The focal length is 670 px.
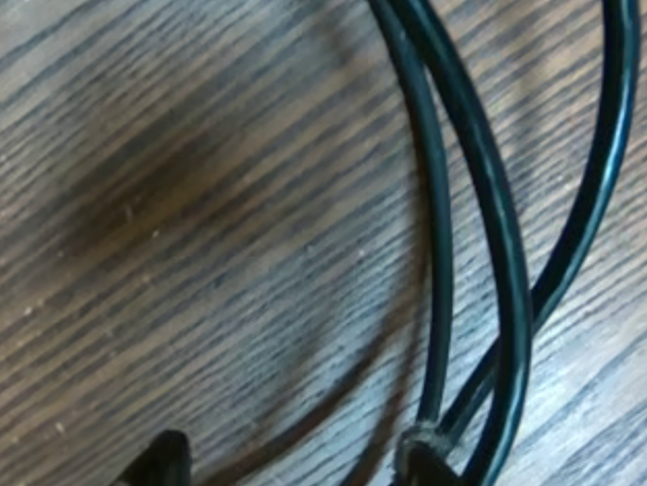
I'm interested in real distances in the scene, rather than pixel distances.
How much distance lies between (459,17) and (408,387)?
75mm

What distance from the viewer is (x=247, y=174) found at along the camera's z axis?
127 millimetres

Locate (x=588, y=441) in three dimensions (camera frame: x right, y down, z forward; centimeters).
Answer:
(5.9, 4.4, 15.2)

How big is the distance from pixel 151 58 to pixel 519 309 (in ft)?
0.27

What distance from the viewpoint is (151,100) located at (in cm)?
12.1

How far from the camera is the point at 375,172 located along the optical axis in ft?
0.43

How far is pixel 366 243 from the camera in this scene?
133 millimetres

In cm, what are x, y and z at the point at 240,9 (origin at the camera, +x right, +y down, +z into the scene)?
(-1.5, -4.2, 11.9)

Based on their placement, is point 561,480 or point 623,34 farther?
point 561,480

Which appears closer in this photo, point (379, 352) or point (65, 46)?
point (65, 46)

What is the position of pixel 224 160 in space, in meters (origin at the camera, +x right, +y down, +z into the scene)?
(-0.019, -0.016, 0.126)

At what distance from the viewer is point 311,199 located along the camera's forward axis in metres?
0.13

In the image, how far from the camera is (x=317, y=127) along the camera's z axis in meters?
0.13

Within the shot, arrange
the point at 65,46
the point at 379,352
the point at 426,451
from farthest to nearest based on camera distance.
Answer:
the point at 379,352 > the point at 65,46 > the point at 426,451

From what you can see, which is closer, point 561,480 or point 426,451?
point 426,451

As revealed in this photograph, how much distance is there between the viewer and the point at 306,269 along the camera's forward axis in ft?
0.44

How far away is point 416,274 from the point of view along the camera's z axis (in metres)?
0.14

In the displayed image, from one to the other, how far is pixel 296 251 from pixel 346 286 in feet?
0.04

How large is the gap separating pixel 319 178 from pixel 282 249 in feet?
0.05

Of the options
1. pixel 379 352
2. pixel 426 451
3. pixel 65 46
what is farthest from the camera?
pixel 379 352

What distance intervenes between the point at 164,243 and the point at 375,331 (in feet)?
0.15

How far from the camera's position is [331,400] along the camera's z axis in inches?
5.58

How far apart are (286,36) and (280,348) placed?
6.1 centimetres
